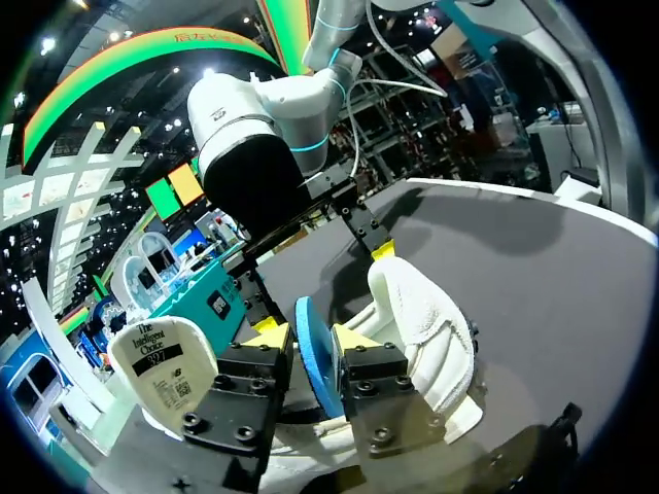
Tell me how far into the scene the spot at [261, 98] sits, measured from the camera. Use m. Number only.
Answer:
0.24
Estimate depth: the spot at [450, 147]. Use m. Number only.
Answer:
2.07
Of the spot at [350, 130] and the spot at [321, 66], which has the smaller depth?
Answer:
spot at [321, 66]
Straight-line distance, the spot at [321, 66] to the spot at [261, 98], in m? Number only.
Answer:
0.34
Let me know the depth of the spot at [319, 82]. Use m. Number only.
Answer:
0.26
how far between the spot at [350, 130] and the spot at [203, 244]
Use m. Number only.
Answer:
4.67
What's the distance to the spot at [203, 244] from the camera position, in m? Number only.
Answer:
5.04
